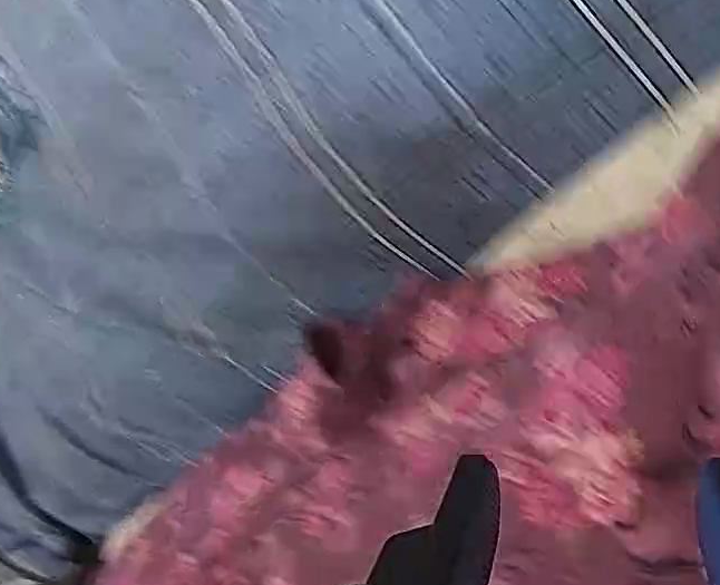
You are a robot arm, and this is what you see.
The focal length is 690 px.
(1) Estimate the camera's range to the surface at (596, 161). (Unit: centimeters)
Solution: It's about 28.6 centimeters away.
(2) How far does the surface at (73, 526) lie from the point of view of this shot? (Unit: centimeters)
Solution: It's 60.6 centimeters away.
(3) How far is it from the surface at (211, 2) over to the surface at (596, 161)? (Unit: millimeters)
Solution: Around 211 millimeters, point to point.
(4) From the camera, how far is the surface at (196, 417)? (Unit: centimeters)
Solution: Its depth is about 46.6 centimeters.
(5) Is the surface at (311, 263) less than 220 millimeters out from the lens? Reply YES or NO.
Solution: NO
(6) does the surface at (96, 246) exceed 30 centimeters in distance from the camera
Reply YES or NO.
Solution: YES
